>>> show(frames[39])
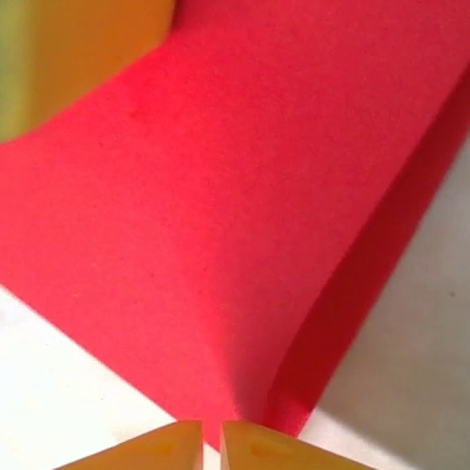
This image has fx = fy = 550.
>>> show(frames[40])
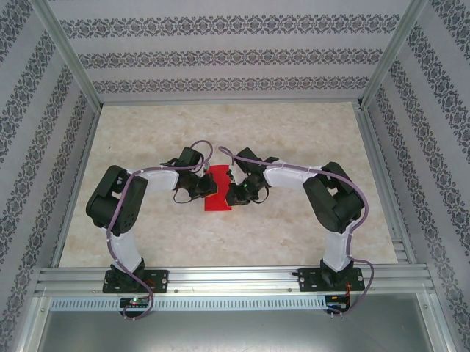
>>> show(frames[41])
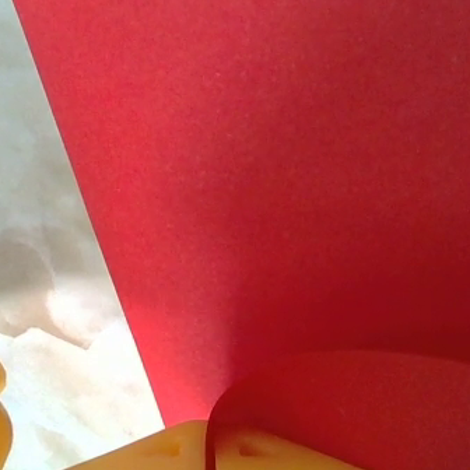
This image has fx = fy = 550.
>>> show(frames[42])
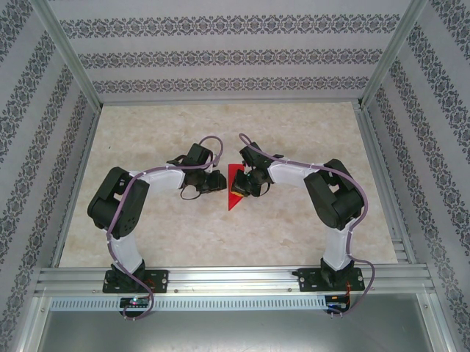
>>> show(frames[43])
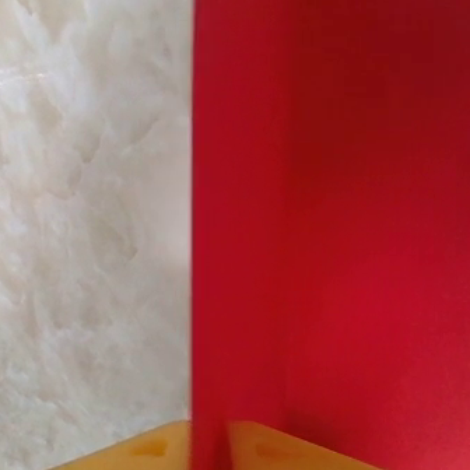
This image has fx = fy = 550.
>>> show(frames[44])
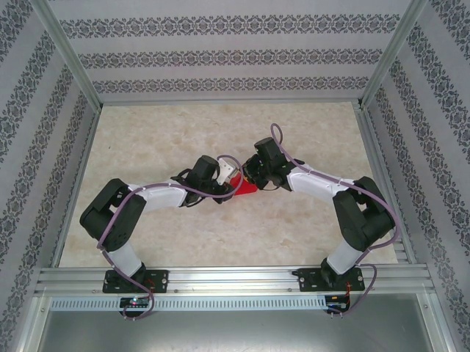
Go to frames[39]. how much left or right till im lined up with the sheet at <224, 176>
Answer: 0.2cm right
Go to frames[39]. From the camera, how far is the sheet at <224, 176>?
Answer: about 9.5cm
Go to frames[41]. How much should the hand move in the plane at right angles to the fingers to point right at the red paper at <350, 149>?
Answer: 1.5cm right / 5.4cm up
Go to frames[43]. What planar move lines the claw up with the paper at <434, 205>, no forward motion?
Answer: 5.3cm right / 2.3cm up
